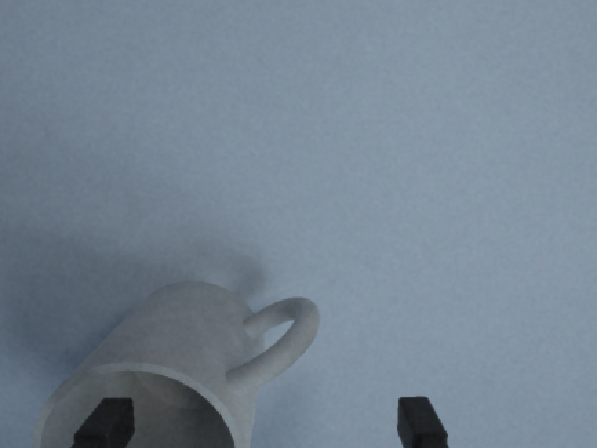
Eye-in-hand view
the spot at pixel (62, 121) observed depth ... 0.210 metres
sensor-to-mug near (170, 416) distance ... 0.225 metres
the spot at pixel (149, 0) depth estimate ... 0.199 metres
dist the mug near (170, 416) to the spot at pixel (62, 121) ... 0.151 metres
